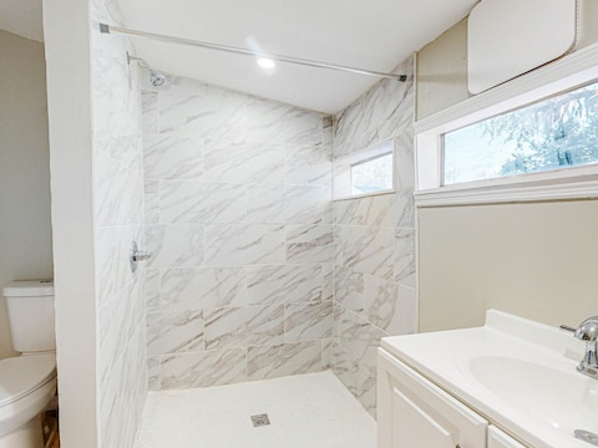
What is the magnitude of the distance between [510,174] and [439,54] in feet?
2.27

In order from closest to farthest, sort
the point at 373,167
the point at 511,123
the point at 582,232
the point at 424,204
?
the point at 582,232 < the point at 511,123 < the point at 424,204 < the point at 373,167

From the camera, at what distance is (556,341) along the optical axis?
113cm

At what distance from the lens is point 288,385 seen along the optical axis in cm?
258

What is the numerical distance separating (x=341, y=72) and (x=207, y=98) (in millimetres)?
1057

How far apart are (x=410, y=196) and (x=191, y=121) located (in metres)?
1.68

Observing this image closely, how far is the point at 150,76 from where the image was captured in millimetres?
2272

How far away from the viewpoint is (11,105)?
187 cm

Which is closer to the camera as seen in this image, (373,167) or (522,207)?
(522,207)

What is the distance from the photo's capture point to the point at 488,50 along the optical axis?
53.4 inches

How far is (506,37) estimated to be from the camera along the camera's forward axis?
4.20 feet

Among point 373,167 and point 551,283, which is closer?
point 551,283

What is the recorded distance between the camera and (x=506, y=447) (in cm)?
74

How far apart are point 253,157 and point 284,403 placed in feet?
6.17

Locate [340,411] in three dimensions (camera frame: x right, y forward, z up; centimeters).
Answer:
(28, 228, -131)

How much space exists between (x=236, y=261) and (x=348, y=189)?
43.4 inches

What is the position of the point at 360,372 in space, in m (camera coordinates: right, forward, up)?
(0.43, 2.35, -1.07)

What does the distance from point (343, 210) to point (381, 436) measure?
1684 millimetres

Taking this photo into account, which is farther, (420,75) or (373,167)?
(373,167)

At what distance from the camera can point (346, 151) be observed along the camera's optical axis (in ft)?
8.47

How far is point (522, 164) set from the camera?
1.40 meters

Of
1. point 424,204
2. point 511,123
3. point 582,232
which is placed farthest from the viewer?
point 424,204

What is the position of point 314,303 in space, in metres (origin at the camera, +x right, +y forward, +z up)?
(0.12, 2.76, -0.68)
